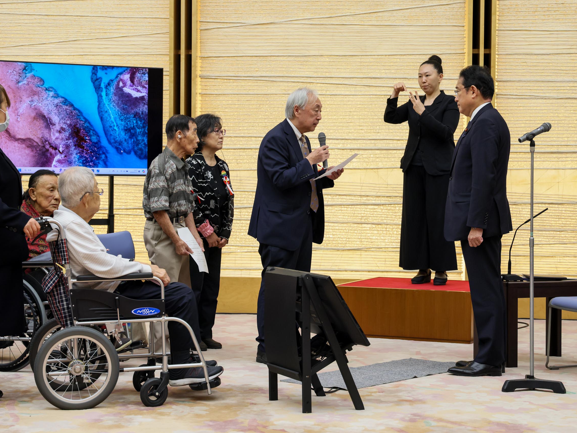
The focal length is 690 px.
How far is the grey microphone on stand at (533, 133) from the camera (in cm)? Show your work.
Edges: (518, 141), (551, 124)
Physical size ≈ 17.7 cm
Size in the image = sqrt((551 - 518)^2 + (141 - 124)^2) = 37 px
Depth = focal length * physical size / size in the image = 690 * 17.7 / 37 = 330.1 cm
